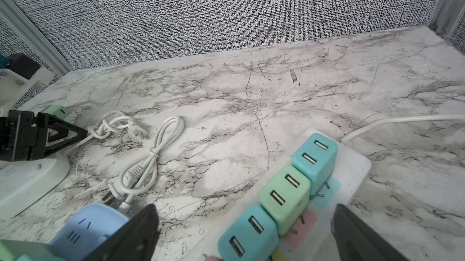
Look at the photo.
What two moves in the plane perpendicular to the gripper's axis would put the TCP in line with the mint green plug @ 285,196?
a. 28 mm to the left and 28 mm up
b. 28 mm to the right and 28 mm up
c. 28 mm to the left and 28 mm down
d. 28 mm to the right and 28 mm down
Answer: d
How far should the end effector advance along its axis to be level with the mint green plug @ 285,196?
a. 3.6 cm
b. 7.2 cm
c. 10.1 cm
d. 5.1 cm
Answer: a
